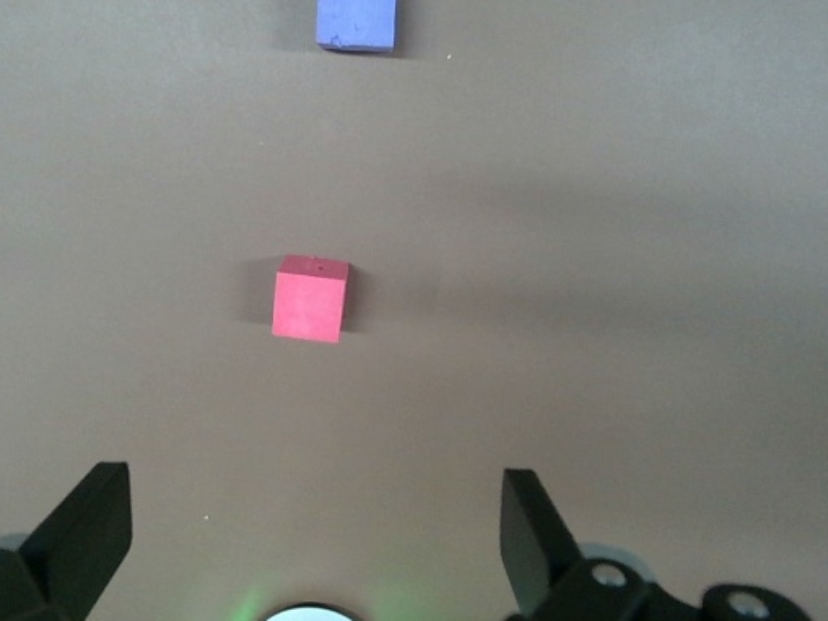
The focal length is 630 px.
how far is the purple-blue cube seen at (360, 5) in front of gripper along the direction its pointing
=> 34.3 centimeters
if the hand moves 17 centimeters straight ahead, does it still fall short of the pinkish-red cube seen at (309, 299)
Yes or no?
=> Yes
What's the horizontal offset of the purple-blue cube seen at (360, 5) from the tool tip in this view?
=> Right 1.3 centimeters
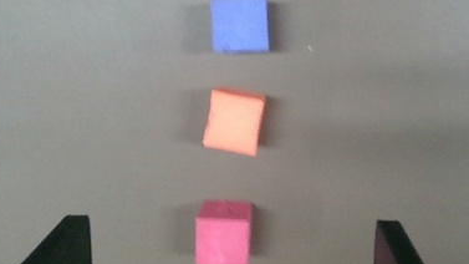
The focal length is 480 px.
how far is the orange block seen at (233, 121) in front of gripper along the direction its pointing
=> 39.9 centimeters
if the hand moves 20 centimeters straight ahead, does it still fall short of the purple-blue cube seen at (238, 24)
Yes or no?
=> Yes
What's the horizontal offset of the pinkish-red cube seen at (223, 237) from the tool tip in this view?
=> Left 3.7 centimeters
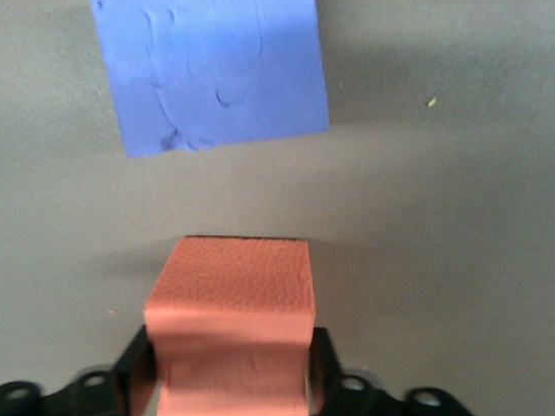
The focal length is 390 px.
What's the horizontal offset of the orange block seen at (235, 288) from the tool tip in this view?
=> Right 0.2 centimeters
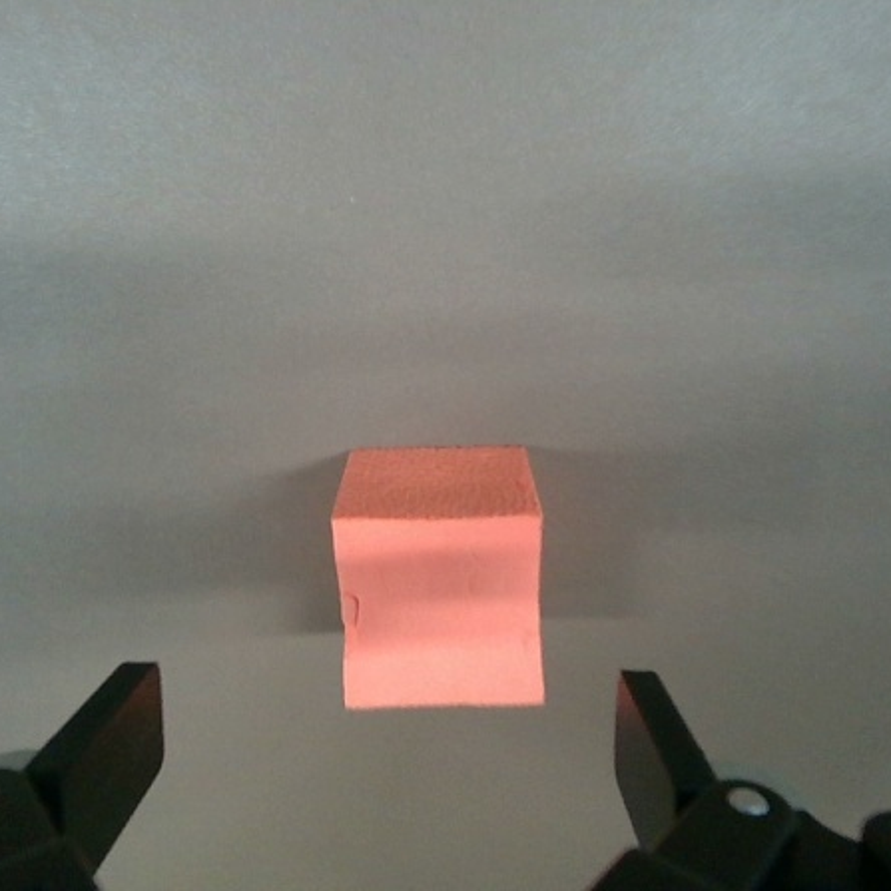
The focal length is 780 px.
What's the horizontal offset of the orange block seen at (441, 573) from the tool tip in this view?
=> Right 1.1 centimeters
